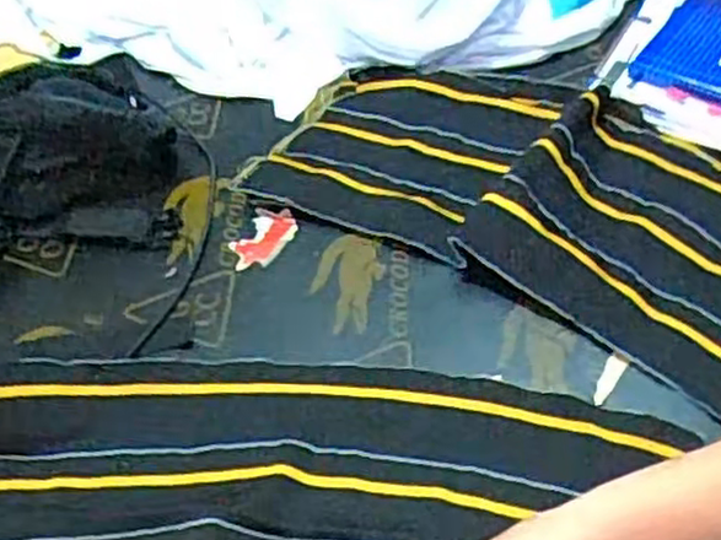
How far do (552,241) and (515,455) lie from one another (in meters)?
0.182

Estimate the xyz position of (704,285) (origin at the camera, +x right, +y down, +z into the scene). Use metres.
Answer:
(0.265, 0.012, 0.651)

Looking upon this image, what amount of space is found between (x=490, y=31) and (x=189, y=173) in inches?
12.58

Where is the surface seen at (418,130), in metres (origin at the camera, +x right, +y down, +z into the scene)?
(0.054, -0.129, 0.814)

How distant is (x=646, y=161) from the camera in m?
0.730

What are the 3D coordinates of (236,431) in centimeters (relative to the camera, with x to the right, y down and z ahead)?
(-8.6, 11.3, 62.1)

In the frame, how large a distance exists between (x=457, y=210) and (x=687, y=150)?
0.209 metres

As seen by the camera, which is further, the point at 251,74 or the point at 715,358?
the point at 251,74

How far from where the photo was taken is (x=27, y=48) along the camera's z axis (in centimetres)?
98.8

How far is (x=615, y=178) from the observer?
71.7 cm

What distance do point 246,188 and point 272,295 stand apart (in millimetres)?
111

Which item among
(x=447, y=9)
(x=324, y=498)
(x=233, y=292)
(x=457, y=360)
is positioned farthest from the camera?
(x=447, y=9)

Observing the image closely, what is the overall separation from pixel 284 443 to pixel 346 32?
446mm

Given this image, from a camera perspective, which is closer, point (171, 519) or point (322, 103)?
point (171, 519)

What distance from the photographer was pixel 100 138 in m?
0.796

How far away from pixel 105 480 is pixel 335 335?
0.193m

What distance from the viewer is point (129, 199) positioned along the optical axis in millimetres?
811

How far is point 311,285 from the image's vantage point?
725 mm

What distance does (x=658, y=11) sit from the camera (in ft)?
2.957

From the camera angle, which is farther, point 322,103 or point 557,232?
point 322,103

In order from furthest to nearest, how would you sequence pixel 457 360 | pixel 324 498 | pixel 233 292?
pixel 233 292
pixel 457 360
pixel 324 498

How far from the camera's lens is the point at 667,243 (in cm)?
67.9

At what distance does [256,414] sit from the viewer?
631 mm
